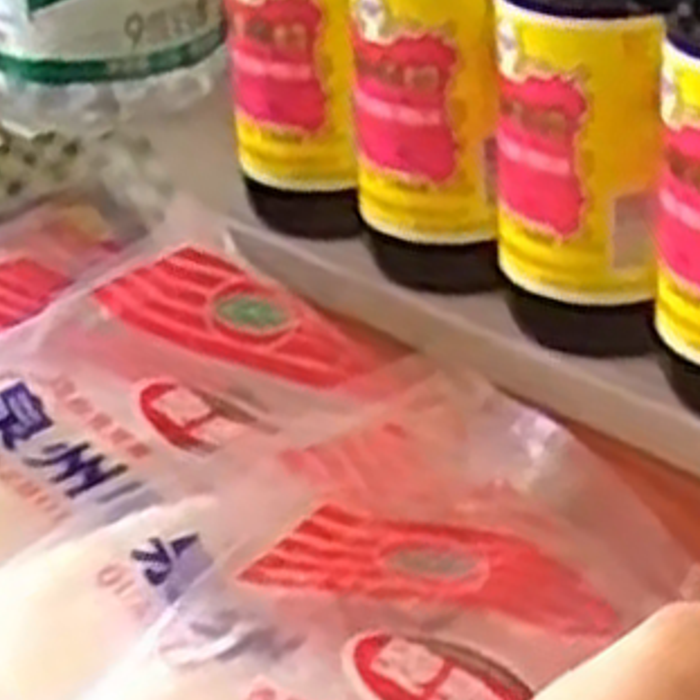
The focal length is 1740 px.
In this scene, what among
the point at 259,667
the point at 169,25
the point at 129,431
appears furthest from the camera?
the point at 169,25

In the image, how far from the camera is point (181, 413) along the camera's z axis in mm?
508

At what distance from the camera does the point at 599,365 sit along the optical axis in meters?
0.595

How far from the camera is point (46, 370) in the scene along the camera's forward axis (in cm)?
50.1

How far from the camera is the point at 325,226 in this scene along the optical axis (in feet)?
2.238

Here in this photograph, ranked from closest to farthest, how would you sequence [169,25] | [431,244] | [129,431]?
[129,431] < [431,244] < [169,25]

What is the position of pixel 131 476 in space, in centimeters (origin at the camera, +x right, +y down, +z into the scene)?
(-5.8, 3.3, 46.7)

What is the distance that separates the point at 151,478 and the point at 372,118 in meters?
0.201

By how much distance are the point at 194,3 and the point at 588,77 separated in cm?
30.4

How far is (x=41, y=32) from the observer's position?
77.2 centimetres

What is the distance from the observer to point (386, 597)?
0.433m

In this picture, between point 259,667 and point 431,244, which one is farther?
point 431,244

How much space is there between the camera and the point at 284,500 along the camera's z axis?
45.7 centimetres

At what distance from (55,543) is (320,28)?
0.878 ft

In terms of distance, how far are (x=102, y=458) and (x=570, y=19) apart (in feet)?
0.678

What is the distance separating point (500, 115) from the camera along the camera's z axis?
1.881 feet

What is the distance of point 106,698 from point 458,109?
0.881 feet

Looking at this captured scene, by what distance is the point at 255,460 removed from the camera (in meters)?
0.473

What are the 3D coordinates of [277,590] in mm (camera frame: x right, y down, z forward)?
(-18, 58, 427)

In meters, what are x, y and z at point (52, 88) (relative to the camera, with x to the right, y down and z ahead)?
(-0.141, -0.124, 0.818)

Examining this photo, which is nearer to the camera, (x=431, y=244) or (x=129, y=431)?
(x=129, y=431)

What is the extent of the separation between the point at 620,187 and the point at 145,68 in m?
0.303
